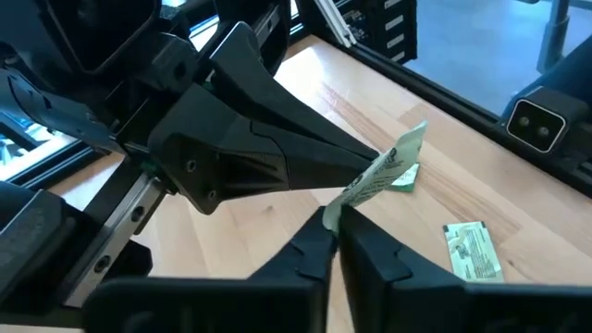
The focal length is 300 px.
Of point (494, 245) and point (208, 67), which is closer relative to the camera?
point (208, 67)

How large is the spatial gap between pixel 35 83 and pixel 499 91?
1.758 metres

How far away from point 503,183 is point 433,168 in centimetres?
6.4

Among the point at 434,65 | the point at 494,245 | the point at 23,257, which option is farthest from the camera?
the point at 434,65

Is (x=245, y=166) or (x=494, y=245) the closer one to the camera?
(x=245, y=166)

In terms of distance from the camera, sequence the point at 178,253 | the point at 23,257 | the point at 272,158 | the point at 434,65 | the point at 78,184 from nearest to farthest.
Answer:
the point at 23,257
the point at 272,158
the point at 178,253
the point at 78,184
the point at 434,65

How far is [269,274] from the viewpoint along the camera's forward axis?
0.060m

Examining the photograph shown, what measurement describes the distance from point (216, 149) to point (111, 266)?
6.5 centimetres

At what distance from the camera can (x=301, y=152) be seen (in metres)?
0.115

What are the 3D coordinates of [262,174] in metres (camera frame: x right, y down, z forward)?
(-0.016, 0.002, 0.130)

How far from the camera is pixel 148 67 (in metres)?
0.113

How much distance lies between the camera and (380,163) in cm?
10.6

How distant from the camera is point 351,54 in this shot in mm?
500

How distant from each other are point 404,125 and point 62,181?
1.864ft

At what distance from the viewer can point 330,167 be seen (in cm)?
11.7

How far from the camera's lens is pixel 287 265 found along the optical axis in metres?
0.065

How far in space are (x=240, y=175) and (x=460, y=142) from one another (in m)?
0.280

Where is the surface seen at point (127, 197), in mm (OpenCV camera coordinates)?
(-66, 11, 115)

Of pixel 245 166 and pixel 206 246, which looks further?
pixel 206 246

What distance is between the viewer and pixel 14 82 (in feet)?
0.422

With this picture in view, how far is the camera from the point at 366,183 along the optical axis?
105 mm

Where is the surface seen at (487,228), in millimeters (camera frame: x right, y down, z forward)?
(167, 51, 262)

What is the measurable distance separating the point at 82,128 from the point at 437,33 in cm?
220.5
